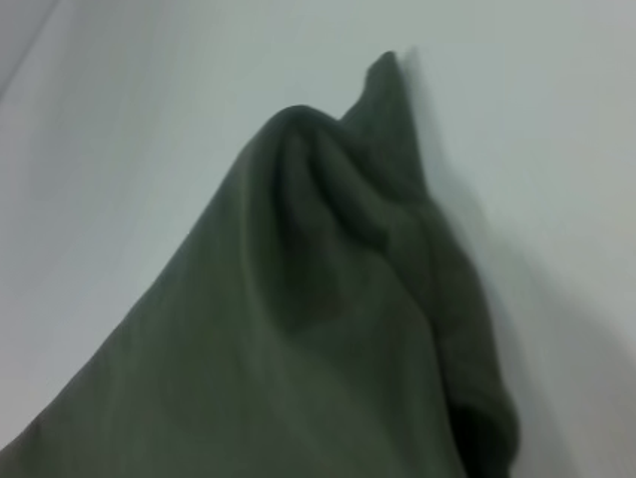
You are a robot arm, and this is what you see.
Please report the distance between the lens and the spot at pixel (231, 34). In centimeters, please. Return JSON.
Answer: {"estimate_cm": 59.3}
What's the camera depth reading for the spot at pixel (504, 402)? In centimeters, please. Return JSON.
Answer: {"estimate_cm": 25.4}
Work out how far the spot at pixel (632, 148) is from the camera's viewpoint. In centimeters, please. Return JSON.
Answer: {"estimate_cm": 25.0}
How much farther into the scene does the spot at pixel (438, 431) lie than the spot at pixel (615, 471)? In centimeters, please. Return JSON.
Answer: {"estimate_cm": 3.8}
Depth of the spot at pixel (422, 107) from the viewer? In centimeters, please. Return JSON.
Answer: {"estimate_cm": 34.7}
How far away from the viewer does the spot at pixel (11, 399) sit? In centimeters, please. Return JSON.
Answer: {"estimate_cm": 70.9}
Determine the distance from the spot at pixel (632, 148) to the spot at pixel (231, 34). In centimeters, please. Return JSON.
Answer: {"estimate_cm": 38.7}
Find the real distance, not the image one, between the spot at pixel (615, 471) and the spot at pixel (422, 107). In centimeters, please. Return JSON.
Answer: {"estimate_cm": 16.9}
